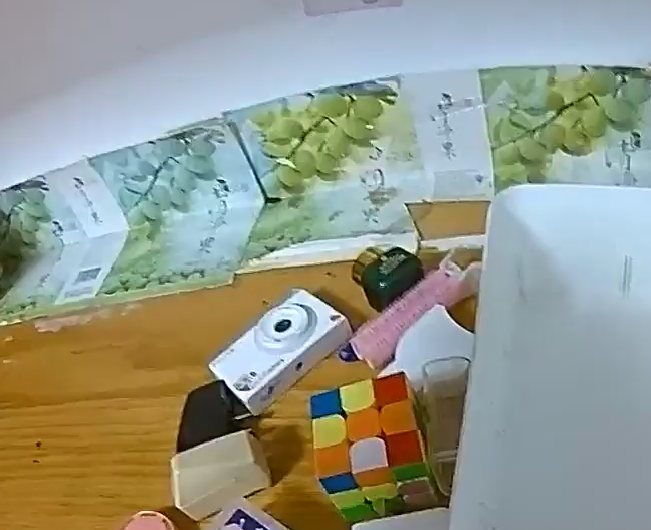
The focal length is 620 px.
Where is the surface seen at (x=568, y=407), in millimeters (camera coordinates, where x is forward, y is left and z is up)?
(337, -142, -80)

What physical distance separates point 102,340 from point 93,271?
0.373 feet

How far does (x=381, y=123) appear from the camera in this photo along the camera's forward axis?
0.51m

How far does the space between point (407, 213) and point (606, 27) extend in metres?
0.22

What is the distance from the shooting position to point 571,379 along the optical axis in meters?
0.35

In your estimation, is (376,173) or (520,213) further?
(376,173)

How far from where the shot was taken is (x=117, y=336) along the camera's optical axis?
20.41 inches

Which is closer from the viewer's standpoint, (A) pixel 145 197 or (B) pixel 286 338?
(B) pixel 286 338

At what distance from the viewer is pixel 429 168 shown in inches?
21.11

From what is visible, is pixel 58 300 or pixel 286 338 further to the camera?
pixel 58 300

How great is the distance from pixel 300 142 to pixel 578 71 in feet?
0.78

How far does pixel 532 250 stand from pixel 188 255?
31.2 centimetres

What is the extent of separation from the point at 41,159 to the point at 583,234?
19.94 inches

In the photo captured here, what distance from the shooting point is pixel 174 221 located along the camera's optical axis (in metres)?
0.62

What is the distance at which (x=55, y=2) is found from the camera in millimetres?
468

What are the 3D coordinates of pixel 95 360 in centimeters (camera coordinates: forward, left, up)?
(50.6, 19.8, -7.2)

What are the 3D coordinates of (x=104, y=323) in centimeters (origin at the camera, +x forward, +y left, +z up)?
(53.8, 20.0, -4.3)

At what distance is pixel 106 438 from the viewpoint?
1.430ft

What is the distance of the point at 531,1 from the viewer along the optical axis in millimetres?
412

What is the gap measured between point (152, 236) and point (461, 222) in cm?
30.7

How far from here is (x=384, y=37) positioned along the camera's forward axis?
45.9 centimetres
